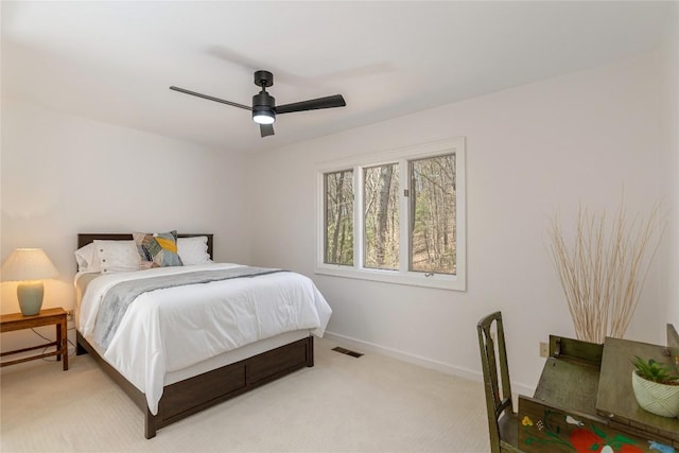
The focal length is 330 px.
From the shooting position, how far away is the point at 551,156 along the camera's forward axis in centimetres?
245

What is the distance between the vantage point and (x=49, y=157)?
3203 mm

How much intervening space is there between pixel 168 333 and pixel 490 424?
181 centimetres

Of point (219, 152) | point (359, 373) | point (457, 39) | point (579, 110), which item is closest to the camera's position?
point (457, 39)

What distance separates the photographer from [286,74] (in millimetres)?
2414

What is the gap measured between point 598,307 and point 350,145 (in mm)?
2606

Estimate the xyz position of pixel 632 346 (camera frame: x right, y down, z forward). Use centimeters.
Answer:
(130, 53, 147)

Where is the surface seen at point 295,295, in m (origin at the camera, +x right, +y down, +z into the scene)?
(-0.38, 0.60, 2.87)

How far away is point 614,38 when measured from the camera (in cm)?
195

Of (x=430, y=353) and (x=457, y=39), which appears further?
(x=430, y=353)

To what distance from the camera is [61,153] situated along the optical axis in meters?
3.27

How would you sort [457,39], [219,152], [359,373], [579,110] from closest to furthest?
1. [457,39]
2. [579,110]
3. [359,373]
4. [219,152]

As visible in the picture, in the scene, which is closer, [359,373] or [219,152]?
[359,373]

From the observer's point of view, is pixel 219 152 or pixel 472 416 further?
pixel 219 152

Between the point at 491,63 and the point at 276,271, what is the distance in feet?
7.95

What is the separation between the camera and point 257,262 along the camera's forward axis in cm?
482

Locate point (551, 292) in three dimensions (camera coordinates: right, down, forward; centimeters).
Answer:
(156, 48, 244)

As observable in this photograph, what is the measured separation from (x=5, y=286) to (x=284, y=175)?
2.95m

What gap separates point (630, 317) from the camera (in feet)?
7.05

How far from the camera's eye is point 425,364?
307 centimetres

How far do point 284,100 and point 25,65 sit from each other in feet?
5.92

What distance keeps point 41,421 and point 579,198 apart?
12.9 feet

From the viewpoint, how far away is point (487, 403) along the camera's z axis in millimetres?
1347
